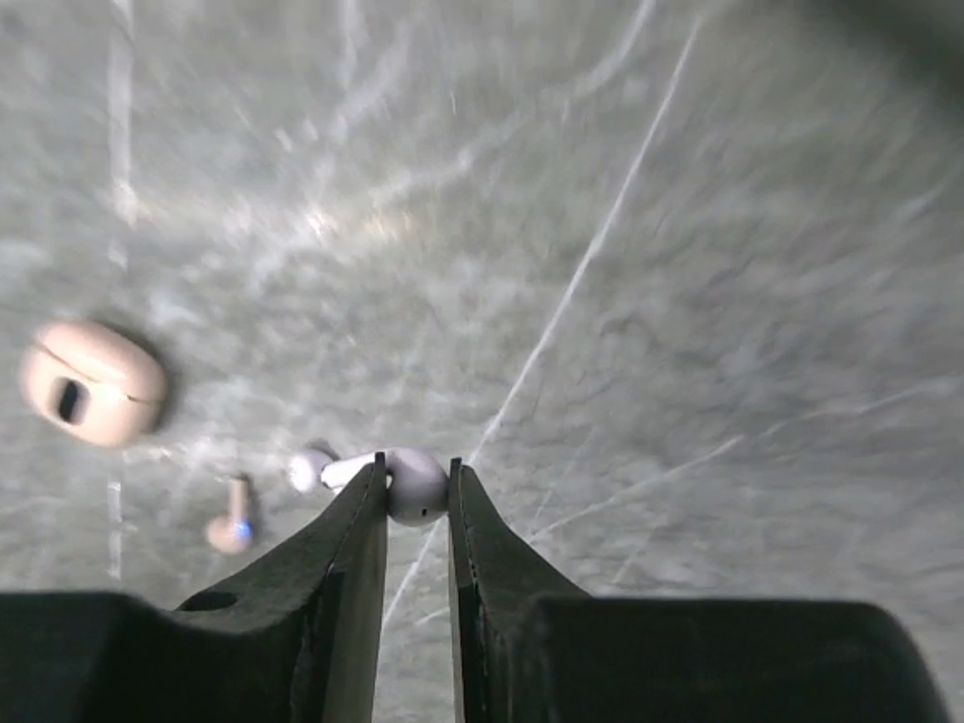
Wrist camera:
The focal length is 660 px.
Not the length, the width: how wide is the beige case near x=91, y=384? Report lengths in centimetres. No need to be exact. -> 6 cm
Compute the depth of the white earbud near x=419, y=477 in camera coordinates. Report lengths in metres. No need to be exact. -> 0.15 m
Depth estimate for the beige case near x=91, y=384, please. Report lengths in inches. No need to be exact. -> 10 in
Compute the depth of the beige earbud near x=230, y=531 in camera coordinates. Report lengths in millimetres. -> 270 mm
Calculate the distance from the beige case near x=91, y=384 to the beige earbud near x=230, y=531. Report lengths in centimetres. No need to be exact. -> 8 cm
